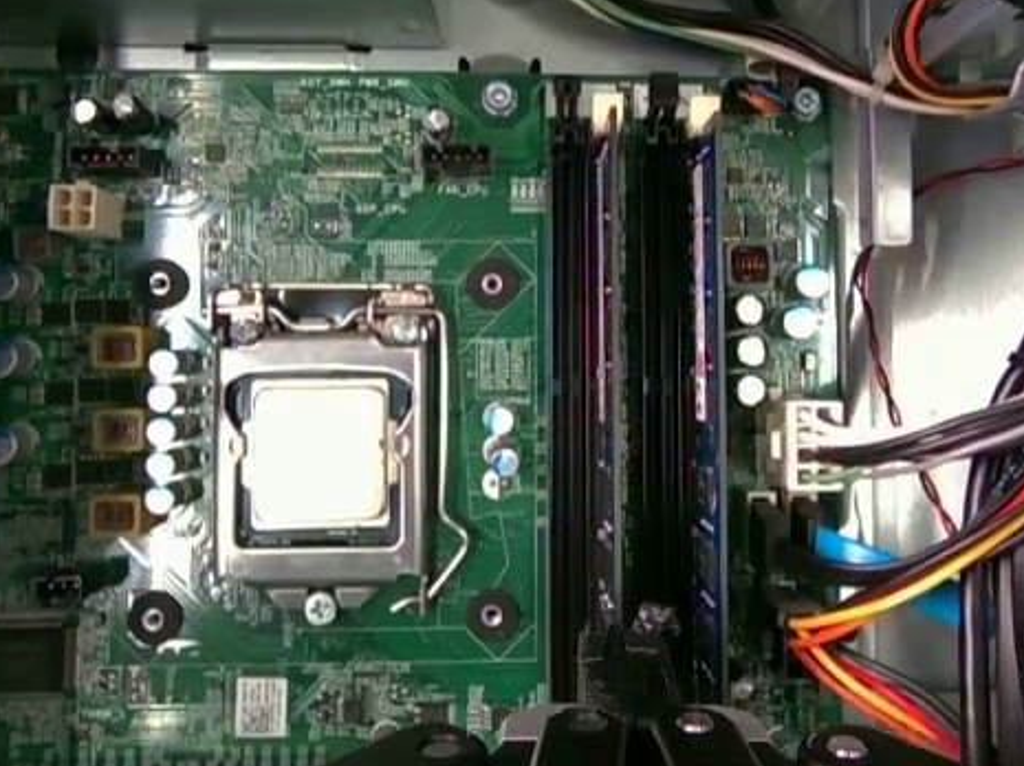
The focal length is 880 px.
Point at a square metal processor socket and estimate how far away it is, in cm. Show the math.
Position in the image: (316, 474)
Endpoints: (316, 379), (316, 529)
Apparent size = 529 − 379 = 150 px
True size ≈ 3.3 cm
Depth = focal length × true size / apparent size = 880 × 3.3 / 150 = 19.4 cm
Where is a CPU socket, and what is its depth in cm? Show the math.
Position in the image: (331, 428)
Endpoints: (328, 287), (328, 588)
Apparent size = 588 − 287 = 301 px
True size ≈ 6.7 cm
Depth = focal length × true size / apparent size = 880 × 6.7 / 301 = 19.6 cm
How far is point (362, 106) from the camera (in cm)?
20.2
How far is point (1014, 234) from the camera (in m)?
0.23
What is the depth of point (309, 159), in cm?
20.1
